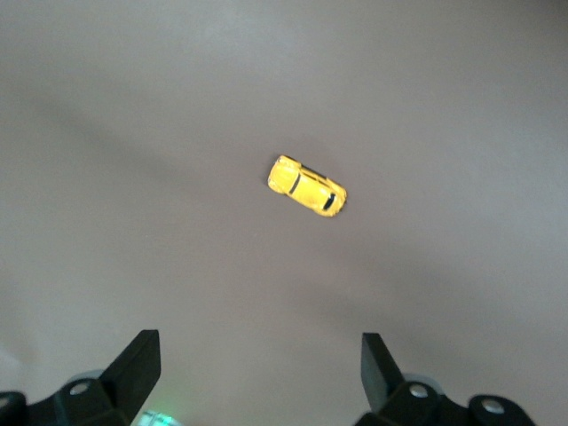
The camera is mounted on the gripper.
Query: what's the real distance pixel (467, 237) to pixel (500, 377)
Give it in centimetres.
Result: 22.5 centimetres
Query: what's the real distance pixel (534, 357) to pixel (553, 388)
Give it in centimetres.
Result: 5.8 centimetres
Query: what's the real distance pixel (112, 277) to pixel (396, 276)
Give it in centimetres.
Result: 43.7 centimetres
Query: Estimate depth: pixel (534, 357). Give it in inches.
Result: 19.2 inches
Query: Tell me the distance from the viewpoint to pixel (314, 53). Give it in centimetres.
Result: 43.2 centimetres
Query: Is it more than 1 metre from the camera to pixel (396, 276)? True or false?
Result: False
